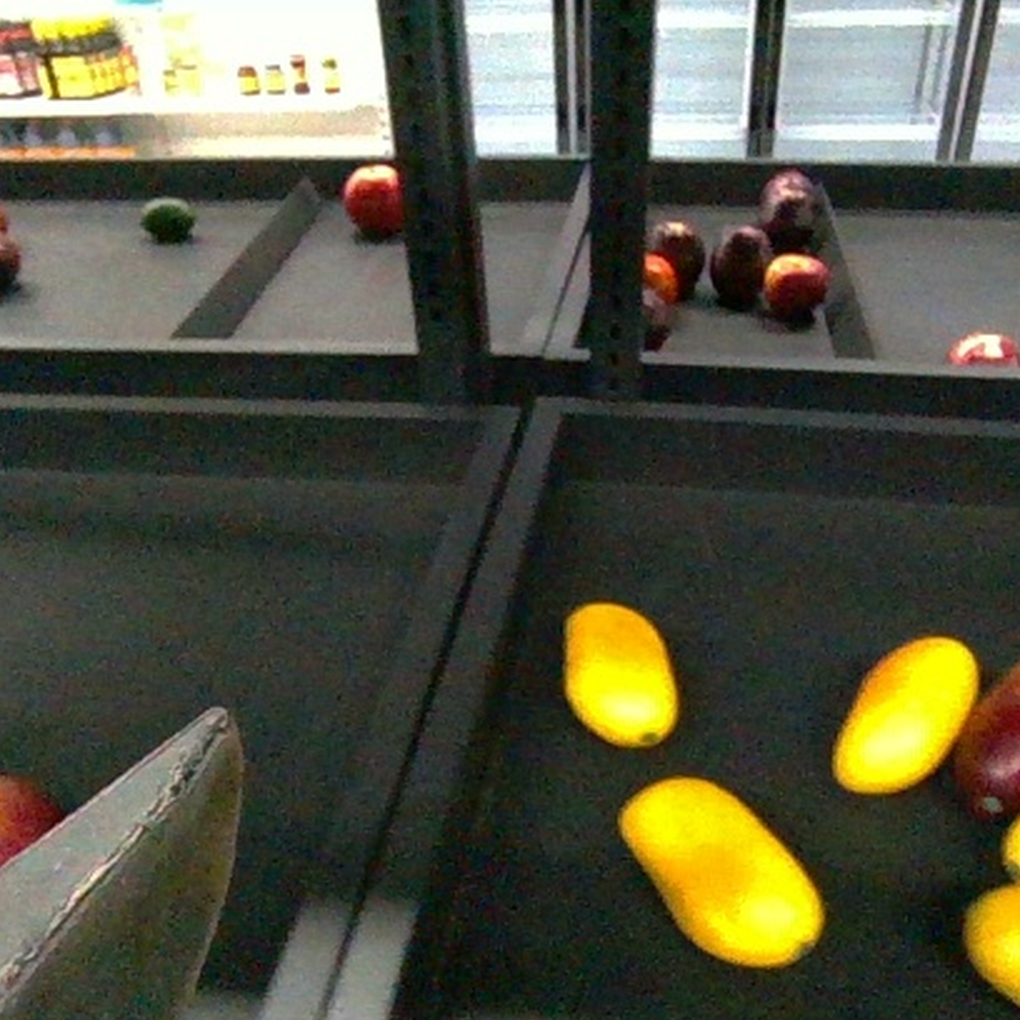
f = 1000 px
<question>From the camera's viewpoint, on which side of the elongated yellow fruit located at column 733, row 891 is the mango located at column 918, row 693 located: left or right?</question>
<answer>right</answer>
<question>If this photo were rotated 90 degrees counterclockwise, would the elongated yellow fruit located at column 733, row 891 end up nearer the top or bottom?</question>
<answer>top</answer>
